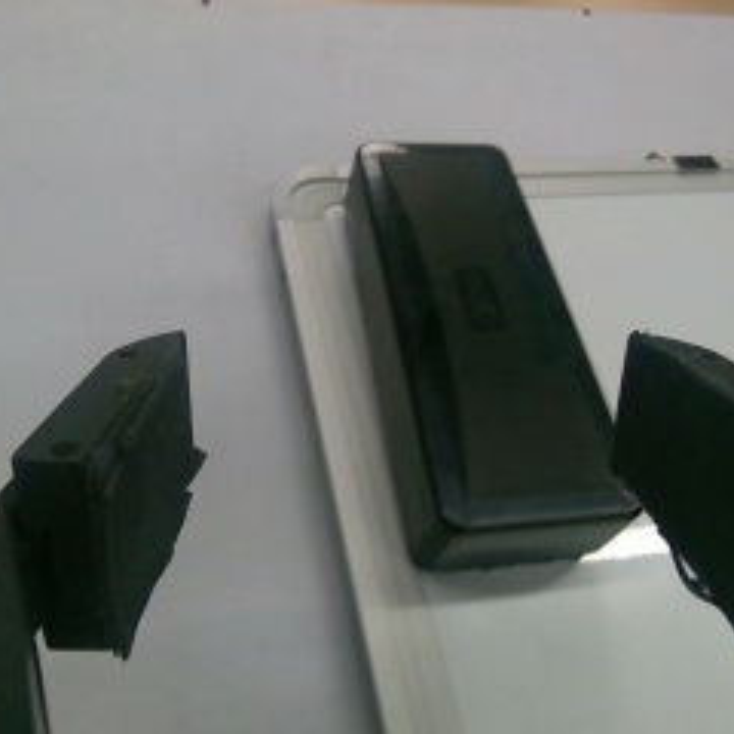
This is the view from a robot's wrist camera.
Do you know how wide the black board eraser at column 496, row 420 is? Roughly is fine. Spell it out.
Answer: six centimetres
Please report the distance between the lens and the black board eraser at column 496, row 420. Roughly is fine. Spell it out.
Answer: seventeen centimetres
